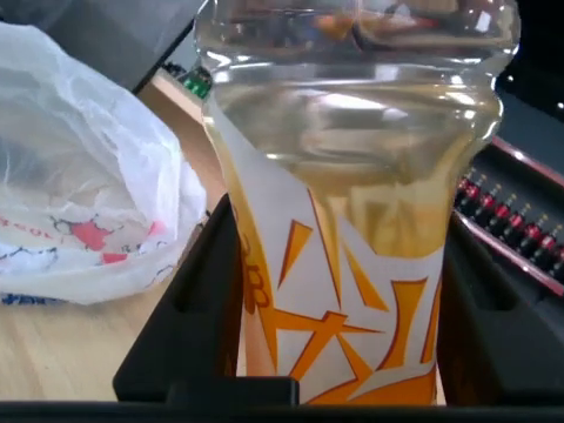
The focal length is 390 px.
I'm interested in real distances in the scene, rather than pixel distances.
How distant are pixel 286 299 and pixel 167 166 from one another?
1.307 feet

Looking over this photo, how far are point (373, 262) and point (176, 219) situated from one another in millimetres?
362

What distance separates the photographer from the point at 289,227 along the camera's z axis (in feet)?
0.273

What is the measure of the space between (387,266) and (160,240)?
365mm

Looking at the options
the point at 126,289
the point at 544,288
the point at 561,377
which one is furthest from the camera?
the point at 544,288

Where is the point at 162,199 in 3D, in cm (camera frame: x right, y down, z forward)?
(-13.6, -1.4, 44.4)

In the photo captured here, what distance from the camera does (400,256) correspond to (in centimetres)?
8.2

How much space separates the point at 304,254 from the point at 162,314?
0.031m

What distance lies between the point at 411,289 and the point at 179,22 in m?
0.639

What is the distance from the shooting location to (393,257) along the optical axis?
82 millimetres

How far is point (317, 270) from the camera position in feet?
0.275

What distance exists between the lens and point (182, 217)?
1.384ft

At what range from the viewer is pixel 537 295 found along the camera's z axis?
162.1 centimetres

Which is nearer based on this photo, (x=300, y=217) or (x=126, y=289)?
(x=300, y=217)

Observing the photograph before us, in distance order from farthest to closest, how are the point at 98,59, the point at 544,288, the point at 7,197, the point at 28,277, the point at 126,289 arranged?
the point at 544,288, the point at 98,59, the point at 7,197, the point at 126,289, the point at 28,277

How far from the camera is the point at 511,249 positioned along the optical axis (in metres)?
1.644

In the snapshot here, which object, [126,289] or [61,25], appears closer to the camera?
[126,289]

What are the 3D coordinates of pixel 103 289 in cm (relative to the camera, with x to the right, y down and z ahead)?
(-14.9, 6.6, 32.9)

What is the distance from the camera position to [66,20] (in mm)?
625

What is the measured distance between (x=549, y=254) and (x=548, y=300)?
0.674 feet

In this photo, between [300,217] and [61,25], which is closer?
[300,217]

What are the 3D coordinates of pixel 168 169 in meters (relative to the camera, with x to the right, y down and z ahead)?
(-0.131, -0.048, 0.452)

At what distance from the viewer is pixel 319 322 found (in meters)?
0.086
